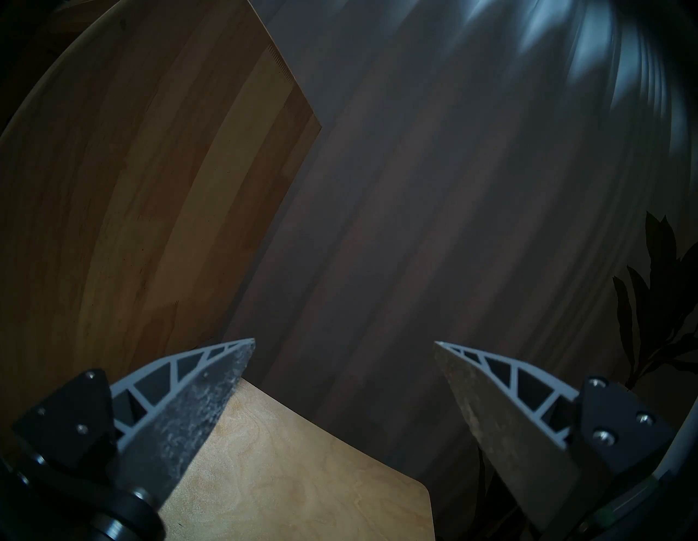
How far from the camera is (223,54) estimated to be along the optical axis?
0.166 meters

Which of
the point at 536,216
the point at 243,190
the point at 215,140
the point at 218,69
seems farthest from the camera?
the point at 536,216

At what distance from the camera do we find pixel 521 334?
32.81 inches

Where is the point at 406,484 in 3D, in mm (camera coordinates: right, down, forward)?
(91, 319, 349)

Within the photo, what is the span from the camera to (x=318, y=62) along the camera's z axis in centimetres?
85.8

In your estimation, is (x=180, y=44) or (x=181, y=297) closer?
(x=180, y=44)

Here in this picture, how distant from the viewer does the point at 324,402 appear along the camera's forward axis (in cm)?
92.0

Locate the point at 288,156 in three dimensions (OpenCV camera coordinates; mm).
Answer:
(-75, -149, 344)

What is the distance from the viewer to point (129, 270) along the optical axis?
19.9 cm

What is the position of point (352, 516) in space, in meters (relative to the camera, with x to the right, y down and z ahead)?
(0.009, 0.290, 0.267)

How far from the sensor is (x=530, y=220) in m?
0.809

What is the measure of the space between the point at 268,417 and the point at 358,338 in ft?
1.838

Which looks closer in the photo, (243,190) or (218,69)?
(218,69)

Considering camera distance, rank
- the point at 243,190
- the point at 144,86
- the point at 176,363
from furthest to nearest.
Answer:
the point at 243,190 > the point at 144,86 > the point at 176,363

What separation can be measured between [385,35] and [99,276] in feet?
3.652

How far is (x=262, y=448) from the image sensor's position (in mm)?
298

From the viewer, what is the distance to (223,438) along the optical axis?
28.4 cm

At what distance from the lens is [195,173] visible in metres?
0.214

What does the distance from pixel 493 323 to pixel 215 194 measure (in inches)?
35.09

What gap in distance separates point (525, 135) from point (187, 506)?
45.92 inches

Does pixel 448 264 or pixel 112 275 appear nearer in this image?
pixel 112 275

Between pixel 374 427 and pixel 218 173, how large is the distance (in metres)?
0.966

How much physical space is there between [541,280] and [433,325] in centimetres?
39.2
